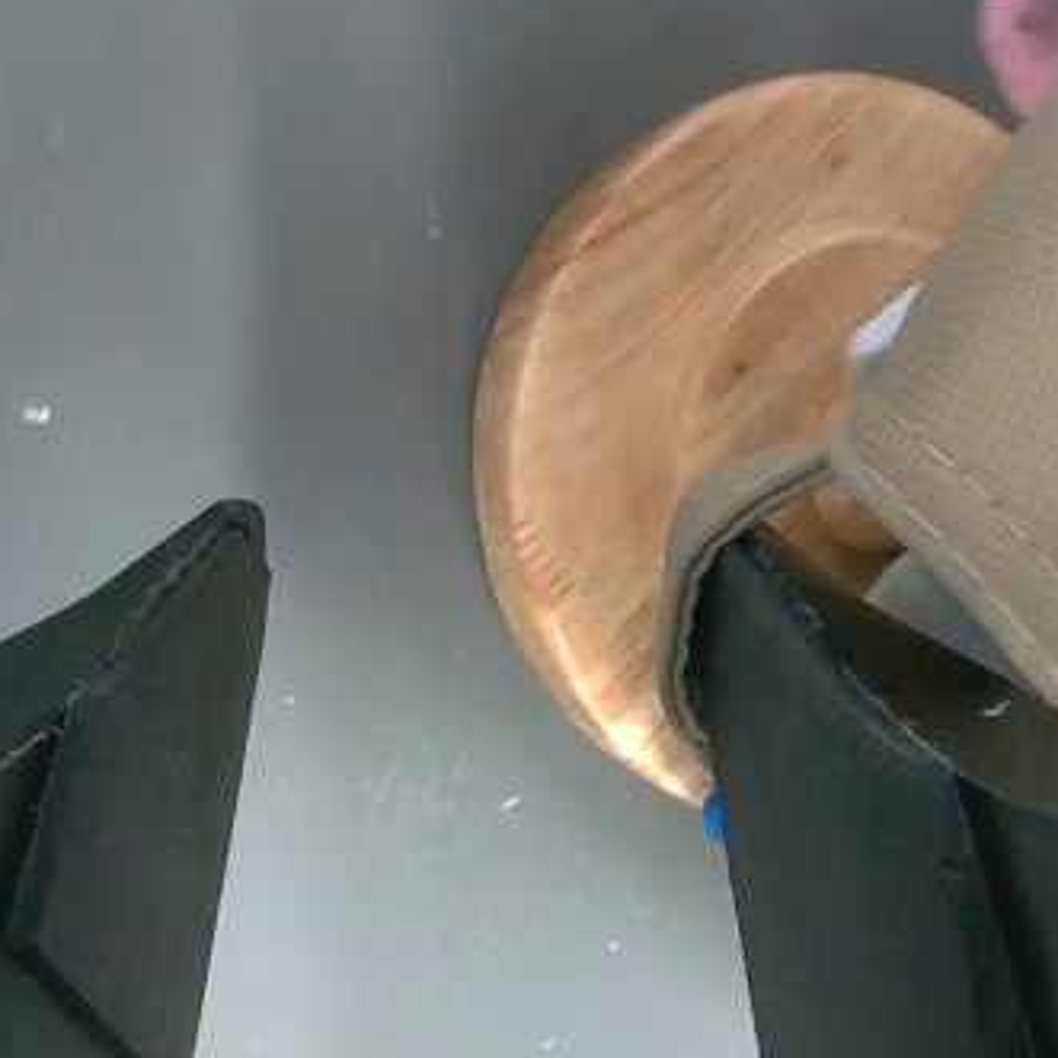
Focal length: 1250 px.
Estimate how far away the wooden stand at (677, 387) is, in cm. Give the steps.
Actual span ≈ 12.5 cm
Edges: (544, 677), (823, 73)
Span in the image = √((823 − 544)² + (677 − 73)²) = 665 px
Depth = focal length × actual span / span in the image = 1250 × 12.5 / 665 = 23.5 cm
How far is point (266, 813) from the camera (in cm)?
23.1
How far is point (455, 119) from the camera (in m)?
0.241
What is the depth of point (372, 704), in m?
0.238
